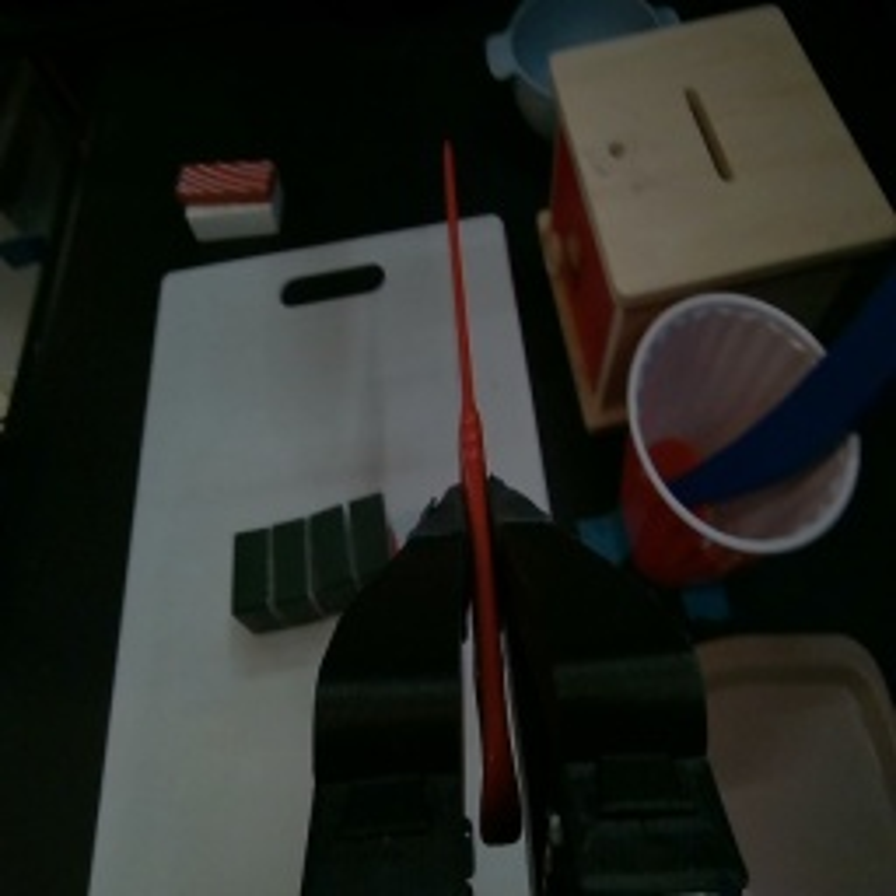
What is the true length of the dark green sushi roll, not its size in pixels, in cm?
At its longest, the dark green sushi roll measures roughly 9.3 cm.
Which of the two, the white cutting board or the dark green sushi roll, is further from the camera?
Of the white cutting board and the dark green sushi roll, the more remote from the camera is the white cutting board.
